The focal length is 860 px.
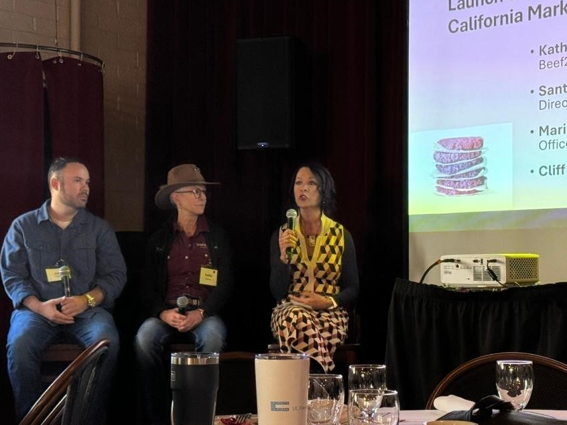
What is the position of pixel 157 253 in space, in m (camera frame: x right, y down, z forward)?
(-0.63, 0.20, 4.29)

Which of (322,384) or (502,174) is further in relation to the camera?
(502,174)

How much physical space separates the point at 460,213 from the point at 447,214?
0.07 meters

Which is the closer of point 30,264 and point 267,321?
point 30,264

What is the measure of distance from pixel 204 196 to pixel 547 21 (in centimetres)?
185

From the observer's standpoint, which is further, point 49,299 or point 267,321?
point 267,321

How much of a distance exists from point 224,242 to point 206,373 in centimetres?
296

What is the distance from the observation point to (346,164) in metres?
4.62

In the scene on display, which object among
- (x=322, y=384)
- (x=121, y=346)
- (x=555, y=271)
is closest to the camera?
(x=322, y=384)

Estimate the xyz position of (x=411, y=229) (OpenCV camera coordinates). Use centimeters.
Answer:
(64, 9, 427)

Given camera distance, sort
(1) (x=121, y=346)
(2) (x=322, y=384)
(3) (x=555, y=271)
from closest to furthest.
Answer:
(2) (x=322, y=384) < (3) (x=555, y=271) < (1) (x=121, y=346)

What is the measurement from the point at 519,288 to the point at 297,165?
73.0 inches

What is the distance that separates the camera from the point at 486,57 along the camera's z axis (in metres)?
4.07

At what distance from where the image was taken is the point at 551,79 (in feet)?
12.6

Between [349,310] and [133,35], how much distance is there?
2.32 meters

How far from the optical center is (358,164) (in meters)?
4.59

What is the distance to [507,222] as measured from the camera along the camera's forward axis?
13.0 feet

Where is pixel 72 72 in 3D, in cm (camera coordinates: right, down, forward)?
(-109, -72, 440)

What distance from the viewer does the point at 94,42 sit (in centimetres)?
511

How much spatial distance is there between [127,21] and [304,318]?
2.41m

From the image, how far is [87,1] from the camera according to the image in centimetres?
508

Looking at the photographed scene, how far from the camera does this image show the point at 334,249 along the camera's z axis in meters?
4.07

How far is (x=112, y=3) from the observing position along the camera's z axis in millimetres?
5200
